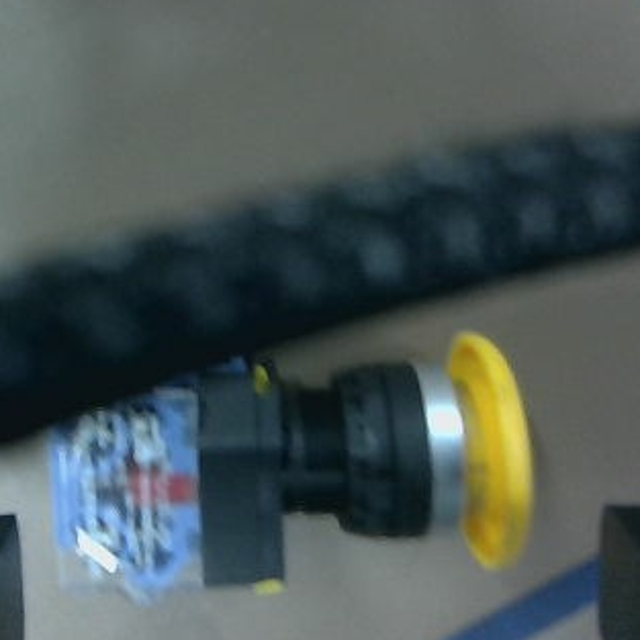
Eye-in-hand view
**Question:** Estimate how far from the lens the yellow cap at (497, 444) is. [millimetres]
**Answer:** Estimated at 159 mm.

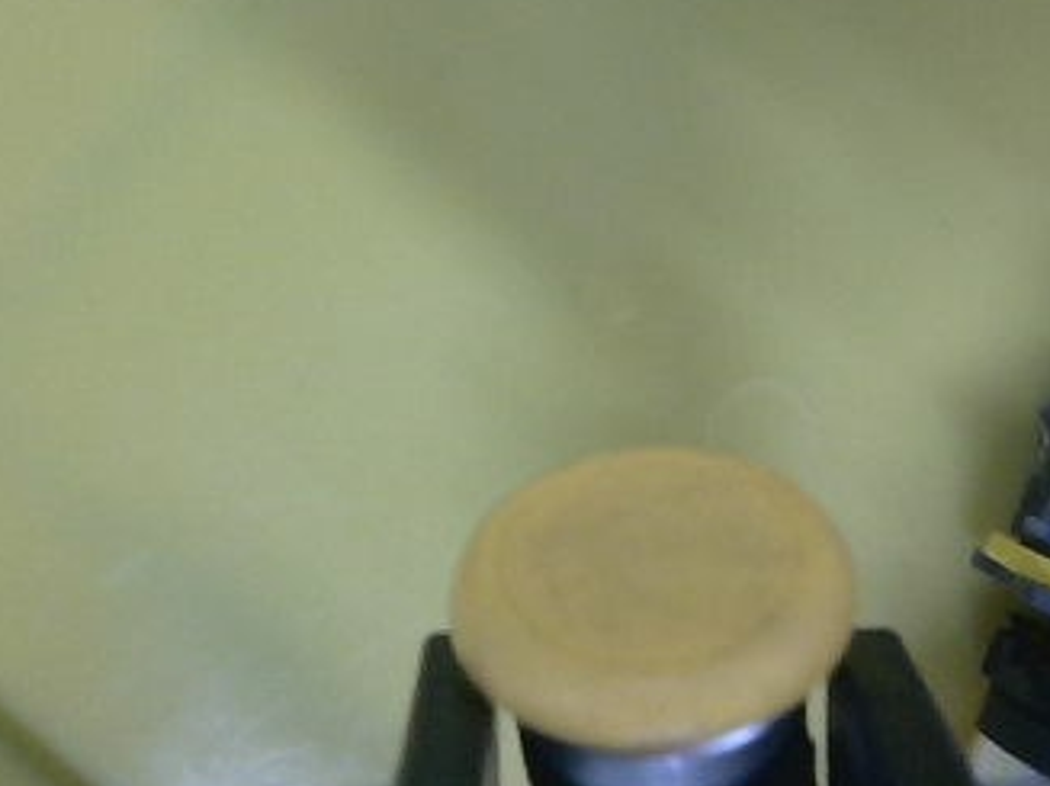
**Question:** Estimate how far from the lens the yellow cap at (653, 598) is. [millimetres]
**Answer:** Estimated at 140 mm.

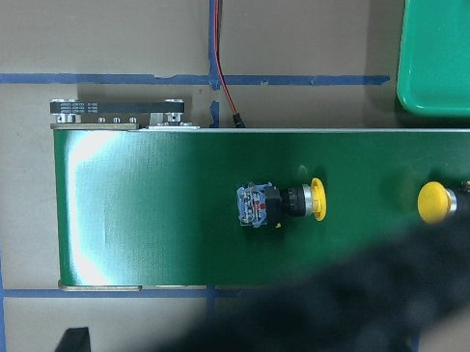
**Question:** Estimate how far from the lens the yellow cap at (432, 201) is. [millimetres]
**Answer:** Estimated at 413 mm.

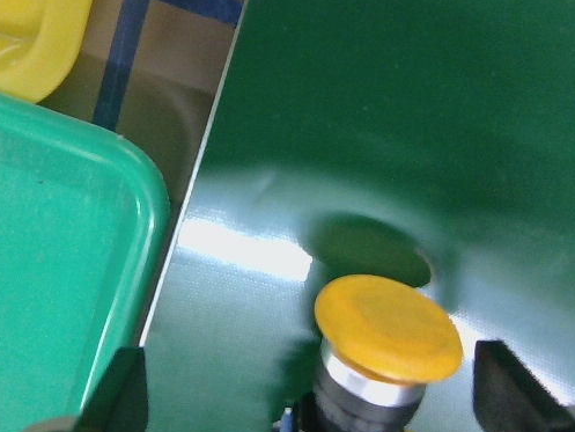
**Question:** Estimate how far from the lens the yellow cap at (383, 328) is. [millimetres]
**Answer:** Estimated at 133 mm.

